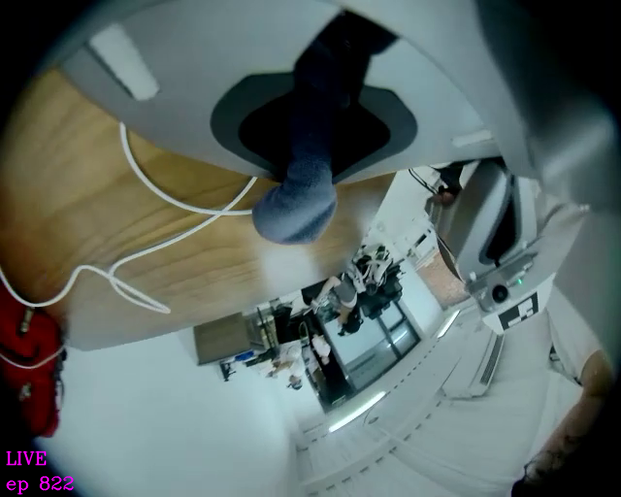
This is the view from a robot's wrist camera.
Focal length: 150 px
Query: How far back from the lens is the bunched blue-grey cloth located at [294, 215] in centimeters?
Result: 9.6cm
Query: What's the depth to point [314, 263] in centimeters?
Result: 31.2cm
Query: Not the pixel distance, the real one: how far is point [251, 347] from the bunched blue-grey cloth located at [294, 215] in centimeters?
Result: 137.3cm
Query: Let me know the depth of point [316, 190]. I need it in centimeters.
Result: 8.5cm
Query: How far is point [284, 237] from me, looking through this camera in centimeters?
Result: 10.9cm
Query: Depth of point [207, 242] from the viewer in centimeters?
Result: 15.1cm
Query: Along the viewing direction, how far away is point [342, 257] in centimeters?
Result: 35.1cm
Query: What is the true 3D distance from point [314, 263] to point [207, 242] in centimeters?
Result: 21.0cm
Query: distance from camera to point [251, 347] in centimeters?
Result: 107.3cm
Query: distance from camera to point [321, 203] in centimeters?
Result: 9.3cm
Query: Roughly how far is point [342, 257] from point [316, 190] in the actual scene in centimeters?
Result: 28.0cm
